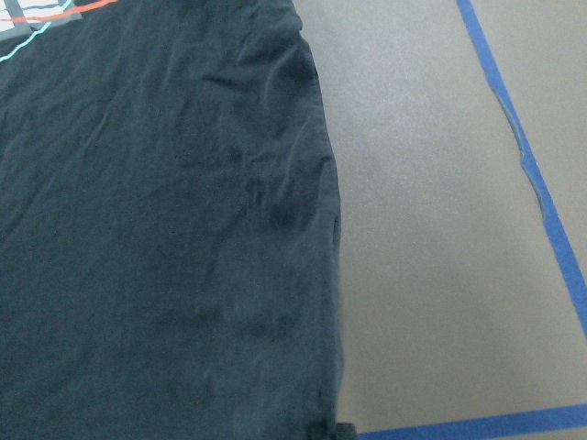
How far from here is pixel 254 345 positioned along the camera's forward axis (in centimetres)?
24.4

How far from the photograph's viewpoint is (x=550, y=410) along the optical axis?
211 mm

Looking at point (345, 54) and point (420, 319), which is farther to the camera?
point (345, 54)

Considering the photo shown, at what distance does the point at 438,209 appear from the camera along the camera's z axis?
0.26 m

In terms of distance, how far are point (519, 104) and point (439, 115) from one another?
0.169ft

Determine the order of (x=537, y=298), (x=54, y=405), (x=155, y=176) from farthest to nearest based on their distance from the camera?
1. (x=155, y=176)
2. (x=54, y=405)
3. (x=537, y=298)

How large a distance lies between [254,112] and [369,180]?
0.326ft

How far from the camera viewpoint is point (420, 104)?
0.967 ft

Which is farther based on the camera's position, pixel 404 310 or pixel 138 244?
pixel 138 244

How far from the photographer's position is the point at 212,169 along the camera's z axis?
0.30 metres

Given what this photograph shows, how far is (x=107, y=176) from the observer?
1.031 ft

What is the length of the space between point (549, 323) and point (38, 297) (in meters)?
0.31

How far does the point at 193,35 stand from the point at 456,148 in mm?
231

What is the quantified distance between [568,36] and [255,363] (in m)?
0.30

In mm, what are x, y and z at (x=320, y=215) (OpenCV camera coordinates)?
(16, -2, 261)

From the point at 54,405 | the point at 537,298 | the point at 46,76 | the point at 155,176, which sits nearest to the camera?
the point at 537,298

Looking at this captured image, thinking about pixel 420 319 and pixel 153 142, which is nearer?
pixel 420 319

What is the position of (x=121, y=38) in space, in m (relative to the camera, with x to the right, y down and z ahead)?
(-0.150, -0.156, 0.368)

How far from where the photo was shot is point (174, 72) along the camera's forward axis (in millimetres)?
341

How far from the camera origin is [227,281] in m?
0.26

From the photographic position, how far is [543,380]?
217 mm

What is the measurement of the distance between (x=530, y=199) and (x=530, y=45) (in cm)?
12.1

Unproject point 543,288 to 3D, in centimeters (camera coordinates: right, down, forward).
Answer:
(13.8, 3.9, 23.4)
